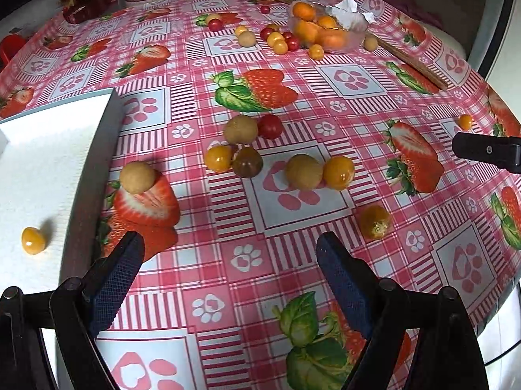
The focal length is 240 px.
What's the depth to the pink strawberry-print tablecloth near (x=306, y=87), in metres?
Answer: 0.249 metres.
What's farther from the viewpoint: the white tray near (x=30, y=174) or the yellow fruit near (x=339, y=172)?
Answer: The white tray.
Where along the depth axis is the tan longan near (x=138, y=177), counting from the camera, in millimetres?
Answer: 166 millimetres.
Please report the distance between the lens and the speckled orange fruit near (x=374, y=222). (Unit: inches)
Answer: 5.5 inches.
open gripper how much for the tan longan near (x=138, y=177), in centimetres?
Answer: 2.6 centimetres.
